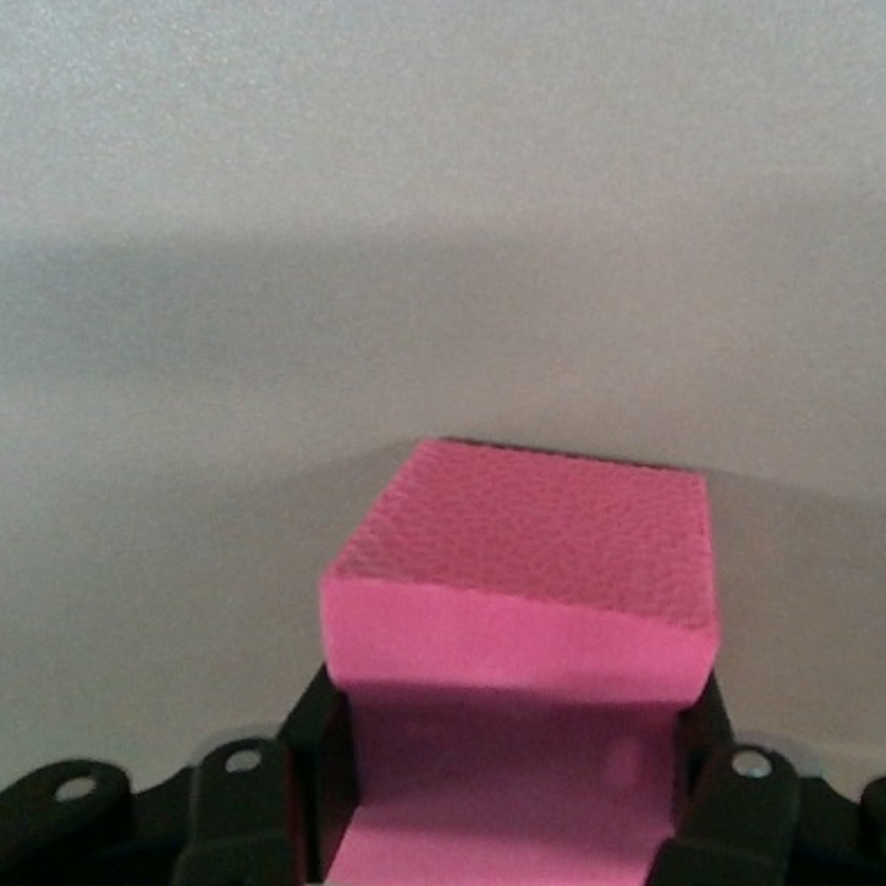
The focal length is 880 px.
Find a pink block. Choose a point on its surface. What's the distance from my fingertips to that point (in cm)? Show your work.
Where the fingertips would meet: at (520, 711), depth ≈ 16.4 cm
Pink block: at (519, 609), depth ≈ 13.0 cm
Ahead = object depth - fingertip depth = 13.0 - 16.4 = -3.4 cm
Right of the fingertips ≈ 0.2 cm
Down from the fingertips ≈ -2.8 cm
Straight-line distance = √(ahead² + right² + down²) = √((-3.4)² + 0.2² + (-2.8)²) = 4.4 cm
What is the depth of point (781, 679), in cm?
19.7
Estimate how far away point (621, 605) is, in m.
0.132
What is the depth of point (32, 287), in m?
0.186
